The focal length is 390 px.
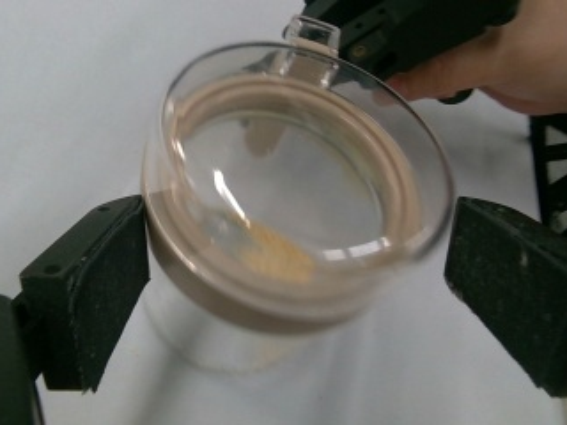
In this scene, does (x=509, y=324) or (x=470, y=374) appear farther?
(x=470, y=374)

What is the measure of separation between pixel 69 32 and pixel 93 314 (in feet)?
0.753

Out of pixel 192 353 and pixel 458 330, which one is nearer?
pixel 192 353

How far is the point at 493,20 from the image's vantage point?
159 millimetres

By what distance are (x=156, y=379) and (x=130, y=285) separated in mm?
83

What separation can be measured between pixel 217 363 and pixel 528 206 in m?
0.237

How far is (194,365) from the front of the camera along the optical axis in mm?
159

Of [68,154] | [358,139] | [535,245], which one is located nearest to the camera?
[535,245]

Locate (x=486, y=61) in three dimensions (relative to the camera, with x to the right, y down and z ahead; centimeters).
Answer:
(9.1, -6.8, 17.9)

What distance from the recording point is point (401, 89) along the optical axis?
188 millimetres

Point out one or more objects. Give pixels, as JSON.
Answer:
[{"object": "glass lid", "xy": [300, 169]}]

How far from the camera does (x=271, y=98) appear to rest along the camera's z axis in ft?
0.424

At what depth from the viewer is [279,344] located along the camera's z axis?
0.175 meters

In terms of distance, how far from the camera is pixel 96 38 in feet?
0.771

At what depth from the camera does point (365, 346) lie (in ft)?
0.616

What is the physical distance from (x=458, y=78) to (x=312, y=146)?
0.304 feet

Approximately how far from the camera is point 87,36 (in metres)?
0.234

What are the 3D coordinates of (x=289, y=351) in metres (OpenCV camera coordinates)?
(0.002, 0.063, 0.175)
